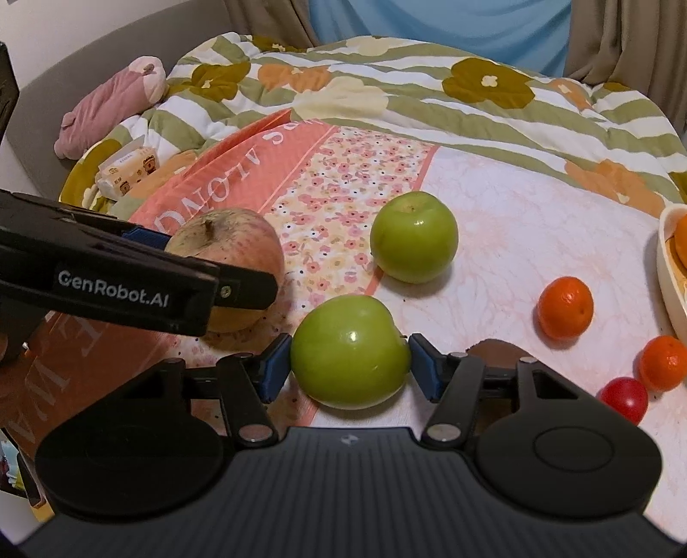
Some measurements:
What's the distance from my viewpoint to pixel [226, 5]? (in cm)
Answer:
Depth: 105.6 cm.
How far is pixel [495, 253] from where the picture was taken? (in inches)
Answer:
It's 8.2 in away.
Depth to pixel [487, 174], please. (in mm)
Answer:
260 mm or so.
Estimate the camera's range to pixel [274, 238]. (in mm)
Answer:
It's roughly 165 mm from the lens.
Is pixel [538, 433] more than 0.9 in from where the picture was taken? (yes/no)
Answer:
Yes
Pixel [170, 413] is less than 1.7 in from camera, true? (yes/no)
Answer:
No
